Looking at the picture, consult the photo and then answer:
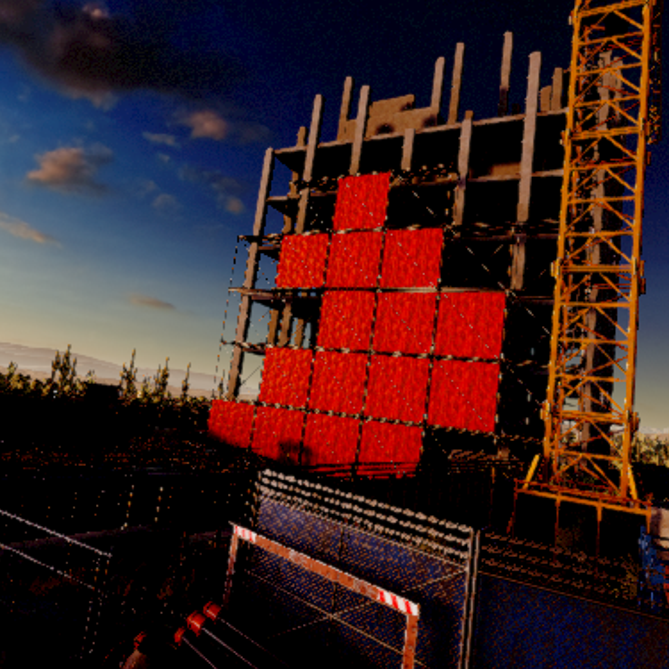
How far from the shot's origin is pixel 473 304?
108 feet

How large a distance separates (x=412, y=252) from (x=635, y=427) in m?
19.3

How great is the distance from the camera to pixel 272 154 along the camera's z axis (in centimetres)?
4503

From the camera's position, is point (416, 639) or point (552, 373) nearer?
point (416, 639)

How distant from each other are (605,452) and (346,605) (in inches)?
1681

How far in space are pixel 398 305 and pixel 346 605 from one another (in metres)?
28.5

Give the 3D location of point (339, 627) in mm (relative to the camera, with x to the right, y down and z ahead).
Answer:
(69, 3716, 7371)

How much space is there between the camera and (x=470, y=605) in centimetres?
603

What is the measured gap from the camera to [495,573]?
5.96m

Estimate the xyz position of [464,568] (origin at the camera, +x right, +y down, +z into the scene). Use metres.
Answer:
(1.38, 2.46, 6.12)

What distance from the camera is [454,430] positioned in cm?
3433

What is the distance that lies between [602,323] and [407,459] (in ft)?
47.8

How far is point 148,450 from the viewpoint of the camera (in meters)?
31.2

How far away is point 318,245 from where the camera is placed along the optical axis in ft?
127

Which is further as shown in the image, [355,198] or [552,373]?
[355,198]

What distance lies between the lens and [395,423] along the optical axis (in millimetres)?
33780

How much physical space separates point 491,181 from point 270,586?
32.6m

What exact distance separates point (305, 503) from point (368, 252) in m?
29.8

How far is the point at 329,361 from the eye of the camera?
36.7 meters

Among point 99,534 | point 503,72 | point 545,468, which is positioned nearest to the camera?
point 99,534

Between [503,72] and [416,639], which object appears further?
[503,72]

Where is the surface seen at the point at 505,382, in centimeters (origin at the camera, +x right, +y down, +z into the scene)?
(986, 272, 3313)

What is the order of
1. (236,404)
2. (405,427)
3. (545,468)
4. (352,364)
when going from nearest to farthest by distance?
(545,468) < (405,427) < (352,364) < (236,404)
